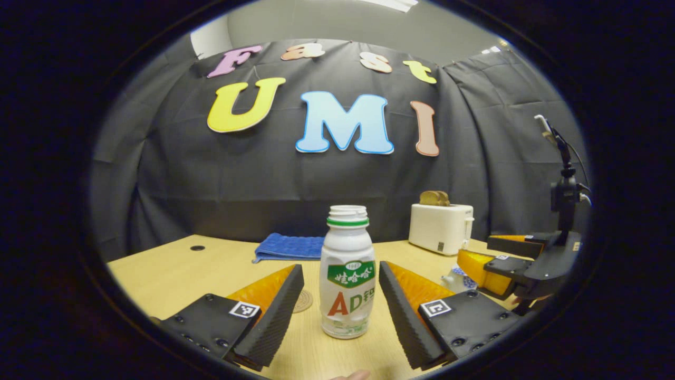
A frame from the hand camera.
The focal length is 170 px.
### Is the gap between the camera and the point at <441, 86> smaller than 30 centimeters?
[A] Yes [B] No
B

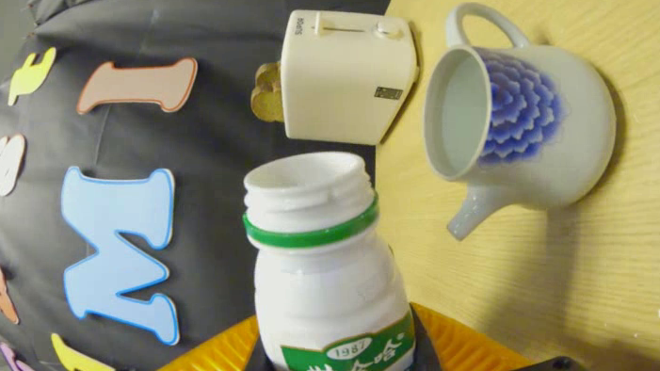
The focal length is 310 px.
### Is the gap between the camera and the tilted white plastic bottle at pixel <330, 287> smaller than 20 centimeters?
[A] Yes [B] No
A

